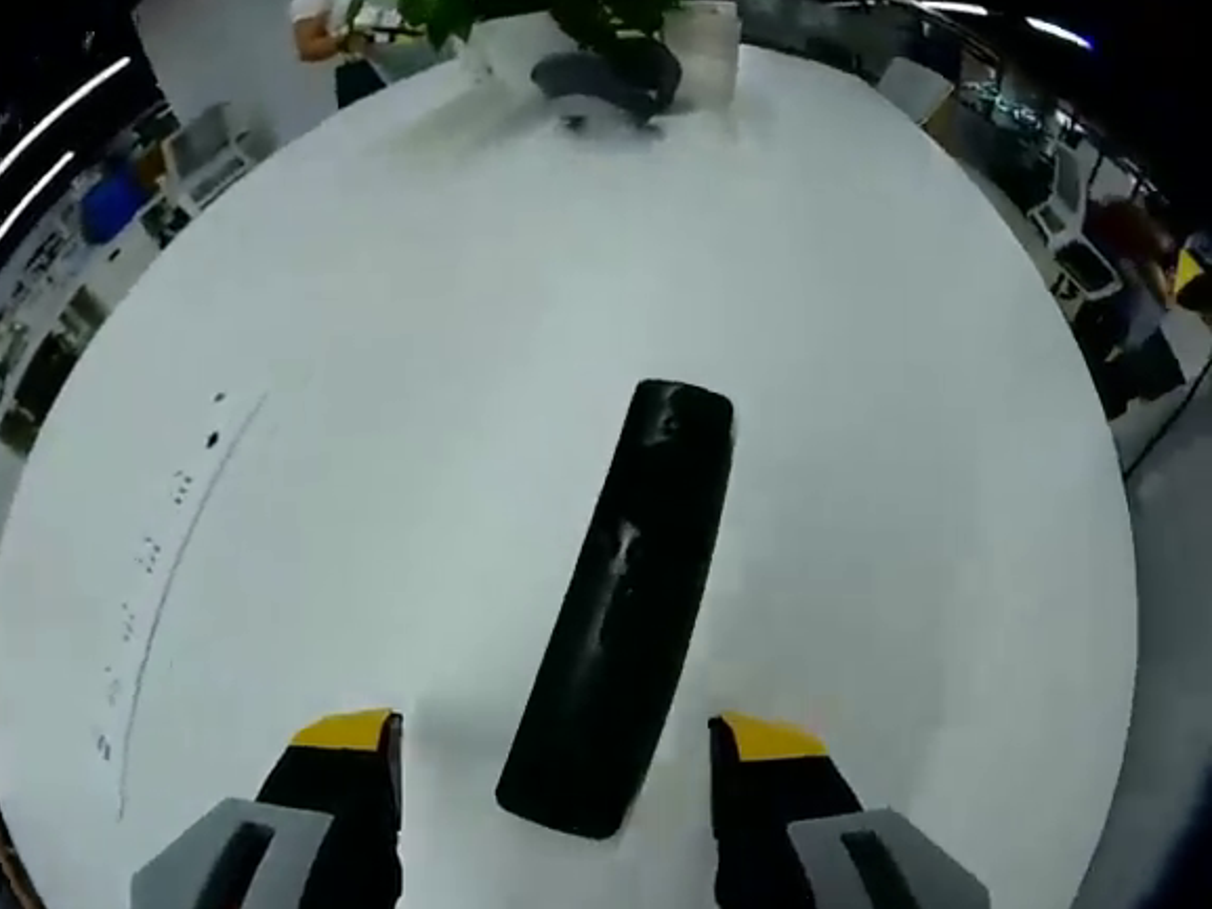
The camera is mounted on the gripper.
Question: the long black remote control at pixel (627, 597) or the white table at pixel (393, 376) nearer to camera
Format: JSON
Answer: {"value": "long black remote control"}

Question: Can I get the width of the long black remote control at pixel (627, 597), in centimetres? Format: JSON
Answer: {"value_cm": 4.2}

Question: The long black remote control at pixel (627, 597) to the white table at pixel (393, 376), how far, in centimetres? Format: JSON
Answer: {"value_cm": 14.7}

